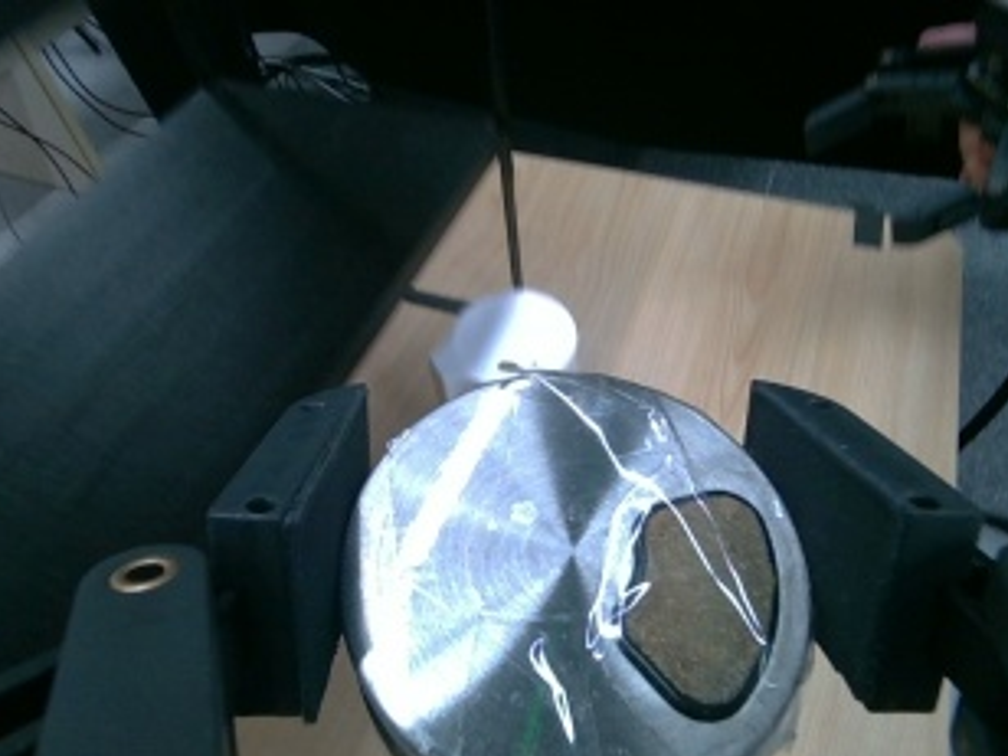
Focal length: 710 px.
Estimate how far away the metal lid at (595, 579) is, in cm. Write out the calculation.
Physical size ≈ 5.1 cm
Edge pixels: (348, 579), (803, 579)
Size in the image = 803 - 348 = 455 px
Distance from the camera = focal length · physical size / size in the image = 710 · 5.1 / 455 = 8.0 cm
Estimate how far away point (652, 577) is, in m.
0.077
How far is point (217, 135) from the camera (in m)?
0.484
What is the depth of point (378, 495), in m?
0.085
